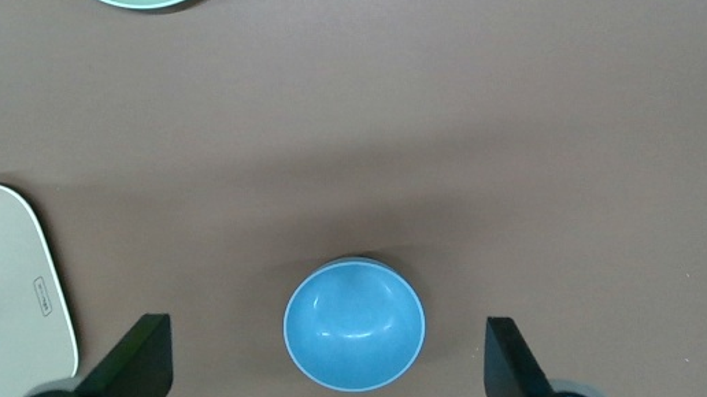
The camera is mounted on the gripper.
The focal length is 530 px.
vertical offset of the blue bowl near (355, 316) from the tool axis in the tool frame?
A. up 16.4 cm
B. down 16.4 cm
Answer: B
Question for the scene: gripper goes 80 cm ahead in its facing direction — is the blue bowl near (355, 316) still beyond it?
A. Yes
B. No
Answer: B
